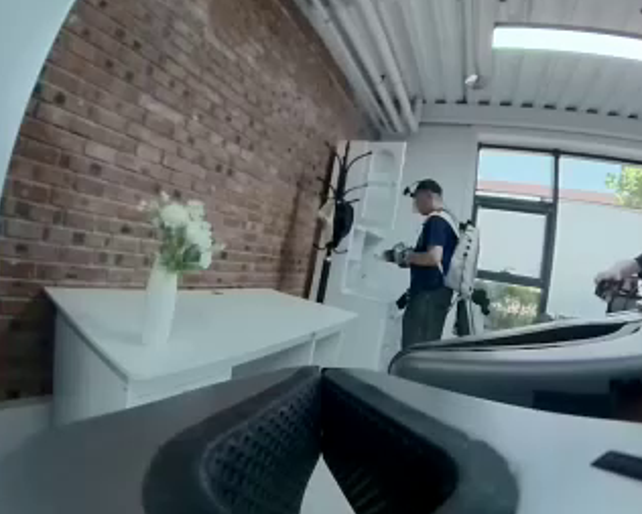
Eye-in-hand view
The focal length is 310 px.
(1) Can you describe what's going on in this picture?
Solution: A person in a cap and dark T-shirt, wearing a light-coloured backpack, stands by white shelving in a bright room and holds something in front of them. A white piece of furniture with flowers on it stands along a brick wall, and there are windows on the right. Dark textured gripper fingers fill the bottom of the view.
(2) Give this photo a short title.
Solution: Backpack wearer in a bright room
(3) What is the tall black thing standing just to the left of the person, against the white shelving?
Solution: It looks like a black coat stand with curved hooks.
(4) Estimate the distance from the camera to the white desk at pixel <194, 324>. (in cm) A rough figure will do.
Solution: 88
